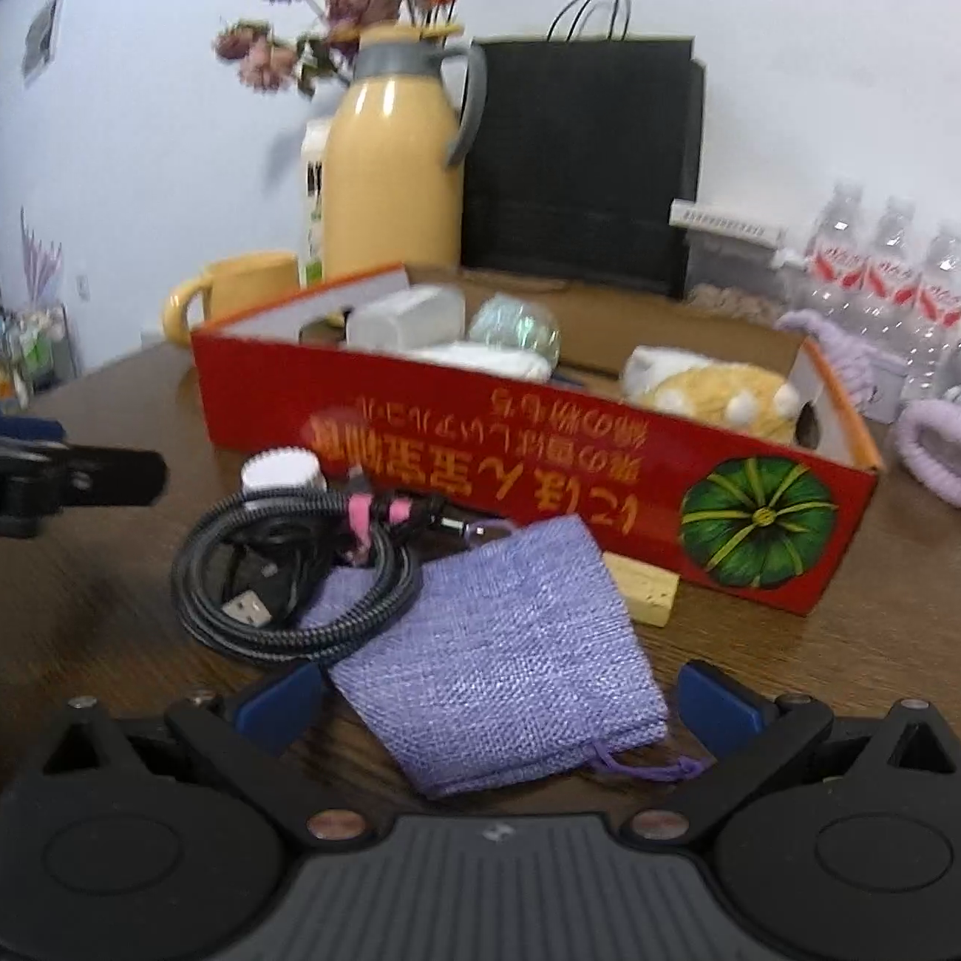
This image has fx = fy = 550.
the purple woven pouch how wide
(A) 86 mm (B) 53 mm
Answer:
(A)
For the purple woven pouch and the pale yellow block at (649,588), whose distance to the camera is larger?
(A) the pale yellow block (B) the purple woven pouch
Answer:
(A)
